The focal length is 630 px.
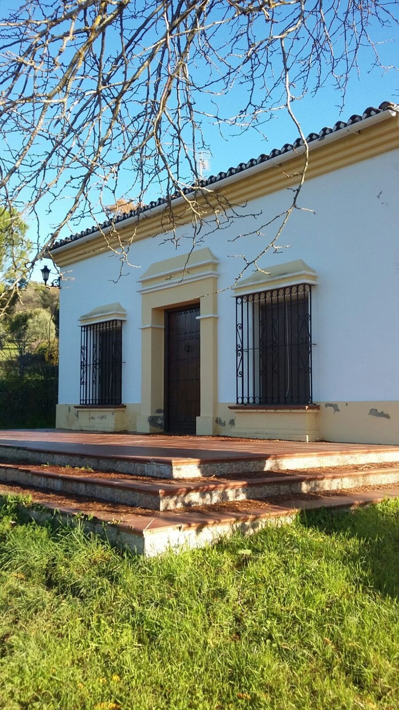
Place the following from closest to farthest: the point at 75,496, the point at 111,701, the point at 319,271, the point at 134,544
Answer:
the point at 111,701
the point at 134,544
the point at 75,496
the point at 319,271

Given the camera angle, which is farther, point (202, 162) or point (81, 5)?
point (202, 162)

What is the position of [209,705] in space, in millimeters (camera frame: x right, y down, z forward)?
(42, 1446, 2592)

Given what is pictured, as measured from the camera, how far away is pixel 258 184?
8.91 meters

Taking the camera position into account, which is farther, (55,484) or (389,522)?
(55,484)

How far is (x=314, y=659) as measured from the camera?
283 centimetres

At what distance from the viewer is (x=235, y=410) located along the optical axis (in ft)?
29.6

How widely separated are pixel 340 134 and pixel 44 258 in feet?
15.6

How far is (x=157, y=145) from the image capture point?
4.65 m

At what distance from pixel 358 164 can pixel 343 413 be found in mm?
3093

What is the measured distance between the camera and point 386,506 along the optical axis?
496 cm

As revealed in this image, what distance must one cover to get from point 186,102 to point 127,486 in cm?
311

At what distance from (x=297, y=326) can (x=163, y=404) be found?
3321 millimetres

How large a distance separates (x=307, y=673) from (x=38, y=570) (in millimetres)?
1853

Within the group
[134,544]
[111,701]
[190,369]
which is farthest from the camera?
[190,369]

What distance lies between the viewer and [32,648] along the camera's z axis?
3049mm

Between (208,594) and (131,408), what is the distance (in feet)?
26.1

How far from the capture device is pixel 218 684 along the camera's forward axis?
2719 millimetres

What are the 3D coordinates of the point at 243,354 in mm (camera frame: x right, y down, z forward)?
(645, -3, 9117)

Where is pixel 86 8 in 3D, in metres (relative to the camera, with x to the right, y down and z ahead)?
(-0.76, -2.32, 4.19)

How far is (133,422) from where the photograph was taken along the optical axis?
11.2 meters

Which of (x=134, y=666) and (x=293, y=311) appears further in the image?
(x=293, y=311)

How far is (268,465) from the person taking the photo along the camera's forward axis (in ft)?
18.3
